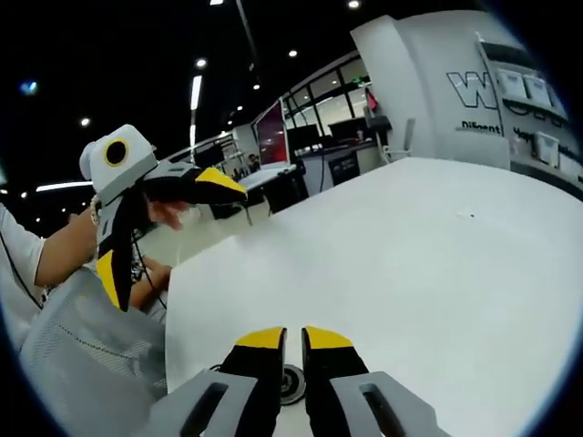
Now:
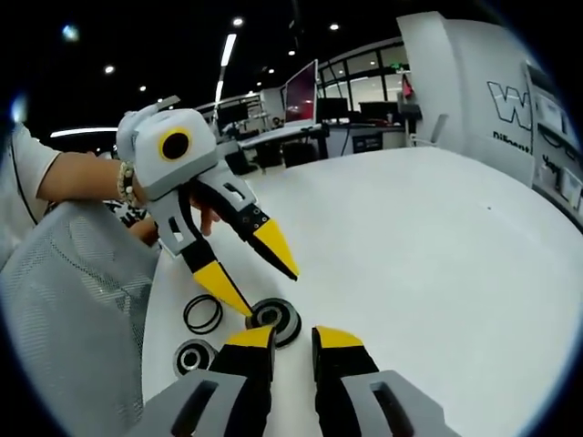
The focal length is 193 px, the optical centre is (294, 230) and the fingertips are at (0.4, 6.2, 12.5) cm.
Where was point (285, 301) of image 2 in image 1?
[294, 367]
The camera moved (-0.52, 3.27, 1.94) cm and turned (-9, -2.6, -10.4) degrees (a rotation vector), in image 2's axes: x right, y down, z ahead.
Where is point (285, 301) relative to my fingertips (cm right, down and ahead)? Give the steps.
In image 1: (294, 367)
Lens distortion: too large to triangulate
Depth ≈ 14.8 cm
Right of the camera ≈ -0.7 cm
Down from the camera ≈ 5.8 cm
Offset = (right, down, depth) - fingertips = (-0.7, 5.8, 14.8) - (0.4, 6.2, 12.5) = (-1.1, -0.4, 2.3) cm
Between the fingers? no
